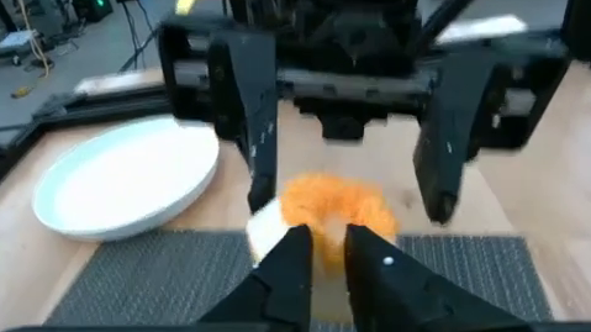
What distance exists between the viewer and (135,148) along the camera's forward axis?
47.5 cm

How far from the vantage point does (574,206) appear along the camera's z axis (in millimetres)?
320

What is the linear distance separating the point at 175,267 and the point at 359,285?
0.895ft

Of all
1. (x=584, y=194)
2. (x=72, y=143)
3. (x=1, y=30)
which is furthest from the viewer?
(x=1, y=30)

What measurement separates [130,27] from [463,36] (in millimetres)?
4032

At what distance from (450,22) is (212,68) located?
0.415 m

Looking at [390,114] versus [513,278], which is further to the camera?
[513,278]

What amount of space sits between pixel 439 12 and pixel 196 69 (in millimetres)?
404

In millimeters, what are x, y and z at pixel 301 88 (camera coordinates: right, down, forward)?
(3, -36, 188)

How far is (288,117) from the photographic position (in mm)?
498

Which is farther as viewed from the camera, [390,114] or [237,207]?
[237,207]

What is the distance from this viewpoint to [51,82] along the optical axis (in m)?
3.210

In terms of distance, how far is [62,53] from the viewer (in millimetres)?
3724

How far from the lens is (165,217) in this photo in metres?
0.368

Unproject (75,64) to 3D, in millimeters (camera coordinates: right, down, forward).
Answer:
(-1929, -888, 3448)

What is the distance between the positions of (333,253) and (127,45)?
4011 millimetres

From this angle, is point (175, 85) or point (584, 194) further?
point (584, 194)

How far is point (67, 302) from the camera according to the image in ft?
1.037

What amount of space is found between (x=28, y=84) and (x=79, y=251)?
3586 mm

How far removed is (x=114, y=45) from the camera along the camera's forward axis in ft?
12.107

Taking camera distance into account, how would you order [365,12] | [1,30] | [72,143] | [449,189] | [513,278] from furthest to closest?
[1,30], [72,143], [513,278], [365,12], [449,189]

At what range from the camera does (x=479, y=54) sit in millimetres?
161

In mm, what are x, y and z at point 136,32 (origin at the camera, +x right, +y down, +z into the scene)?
(-1557, -1303, 3859)
